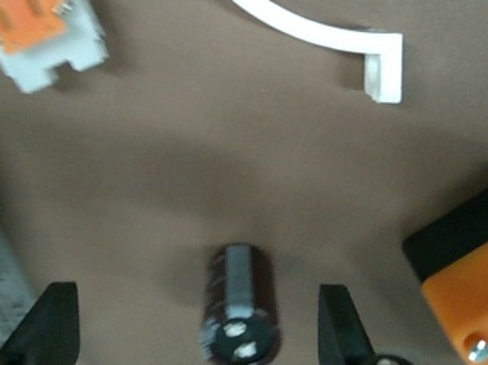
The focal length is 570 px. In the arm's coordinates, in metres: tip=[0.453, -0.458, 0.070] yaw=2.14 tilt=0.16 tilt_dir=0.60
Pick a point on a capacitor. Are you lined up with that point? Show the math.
Capacitor: at (243, 305)
Spot straight below the gripper: (206, 216)
Gap right in the image ≈ 0.014 m
Gap up in the image ≈ -0.014 m
Image right, in the arm's axes = (cos(yaw), sin(yaw)) = (cos(2.14), sin(2.14)) = (-0.539, 0.842)
Image up, in the arm's axes = (-sin(yaw), cos(yaw)) = (-0.842, -0.539)
Move = gap right × image right + gap up × image up = 0.014 × (-0.539, 0.842) + (-0.014) × (-0.842, -0.539) = (0.004, 0.019) m
New position = tip + move = (0.453, -0.458) + (0.004, 0.019) = (0.457, -0.439) m
Distance to move = √(0.004² + 0.019²) = 0.019 m
Lined up (within 0.02 m)? 0.019 < 0.02, so yes
